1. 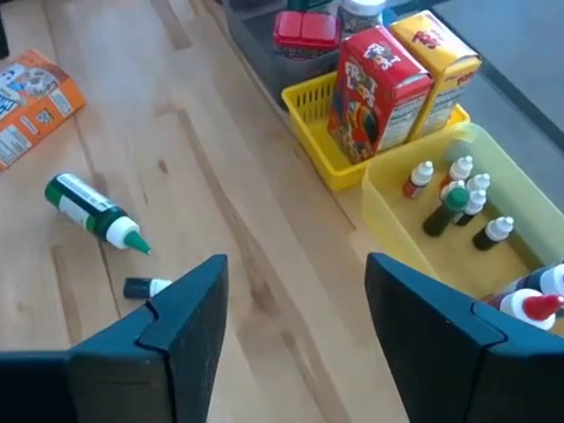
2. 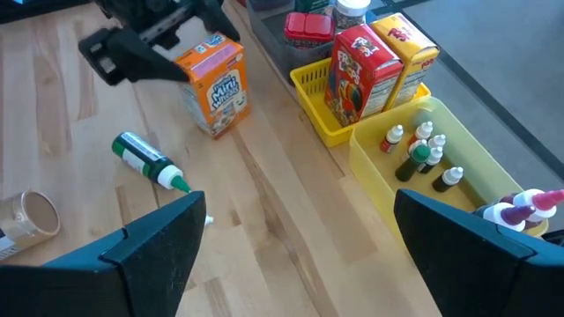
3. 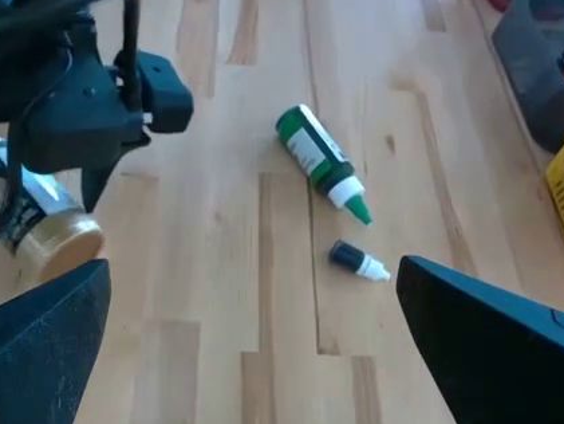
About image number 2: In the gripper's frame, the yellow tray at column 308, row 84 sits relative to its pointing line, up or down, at one centimetre up.
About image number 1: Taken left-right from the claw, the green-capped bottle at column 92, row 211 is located seventeen centimetres to the left.
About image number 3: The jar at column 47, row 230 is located twenty-two centimetres from the end effector's fingertips.
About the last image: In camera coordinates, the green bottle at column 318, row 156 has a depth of thirty-six centimetres.
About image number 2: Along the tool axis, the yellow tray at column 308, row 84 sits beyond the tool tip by thirty-two centimetres.
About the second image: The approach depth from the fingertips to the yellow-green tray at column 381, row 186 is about eighteen centimetres.
